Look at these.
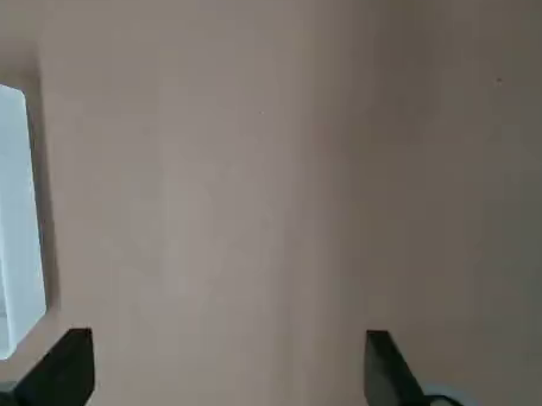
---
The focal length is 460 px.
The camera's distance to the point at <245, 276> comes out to 619mm.
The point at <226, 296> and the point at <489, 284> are 349mm apart.
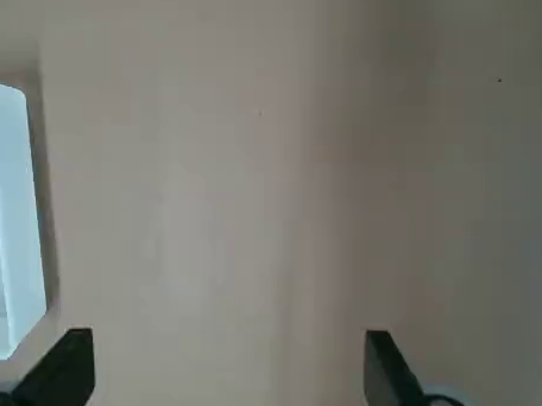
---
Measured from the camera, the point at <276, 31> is 567mm away.
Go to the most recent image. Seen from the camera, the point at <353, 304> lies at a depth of 626mm.
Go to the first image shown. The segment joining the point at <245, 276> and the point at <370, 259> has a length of 167mm.
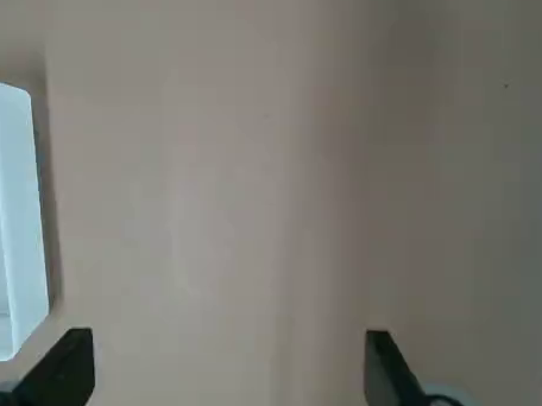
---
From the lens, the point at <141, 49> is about 568mm away.
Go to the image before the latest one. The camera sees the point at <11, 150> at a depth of 543mm.
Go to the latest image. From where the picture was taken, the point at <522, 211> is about 602mm away.
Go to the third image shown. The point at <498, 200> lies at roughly 600mm from the camera.
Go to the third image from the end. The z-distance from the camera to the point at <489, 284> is 620mm.
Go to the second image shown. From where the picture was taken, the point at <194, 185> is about 599mm away.
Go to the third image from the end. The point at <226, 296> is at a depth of 623mm.
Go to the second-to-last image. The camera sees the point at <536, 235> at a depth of 610mm.
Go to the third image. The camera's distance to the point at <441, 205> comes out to 602mm.
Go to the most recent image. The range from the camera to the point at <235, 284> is 619mm.
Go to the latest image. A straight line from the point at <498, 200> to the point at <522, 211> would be 34mm long.
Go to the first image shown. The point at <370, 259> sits 615mm from the camera.
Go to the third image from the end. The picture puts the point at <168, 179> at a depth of 597mm.
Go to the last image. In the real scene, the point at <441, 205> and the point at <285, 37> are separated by 292mm, point to point.
